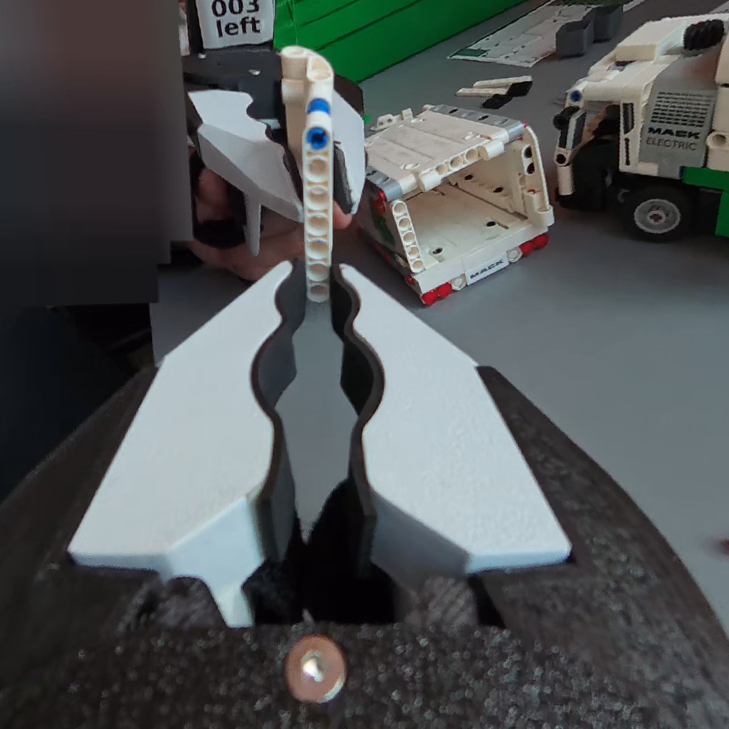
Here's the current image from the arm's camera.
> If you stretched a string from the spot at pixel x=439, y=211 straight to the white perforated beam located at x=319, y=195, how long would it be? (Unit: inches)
around 7.2 inches
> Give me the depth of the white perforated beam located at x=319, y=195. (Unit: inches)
around 5.1 inches
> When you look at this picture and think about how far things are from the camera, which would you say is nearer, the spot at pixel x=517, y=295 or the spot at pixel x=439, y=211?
the spot at pixel x=517, y=295
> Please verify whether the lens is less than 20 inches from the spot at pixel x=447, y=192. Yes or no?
yes
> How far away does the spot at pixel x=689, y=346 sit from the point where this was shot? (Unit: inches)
around 8.0 inches
